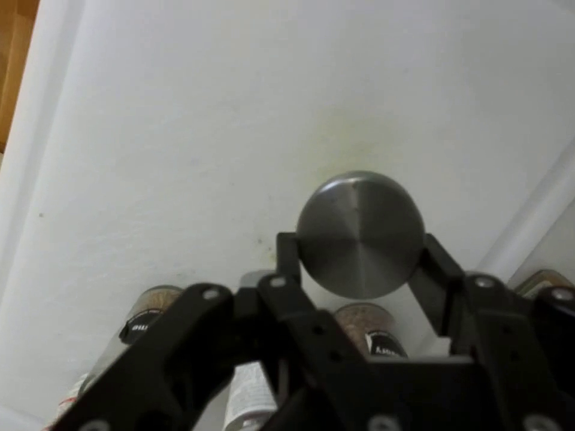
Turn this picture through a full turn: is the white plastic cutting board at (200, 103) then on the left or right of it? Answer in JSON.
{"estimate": "left"}
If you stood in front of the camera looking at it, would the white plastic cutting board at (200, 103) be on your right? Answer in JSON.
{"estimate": "yes"}
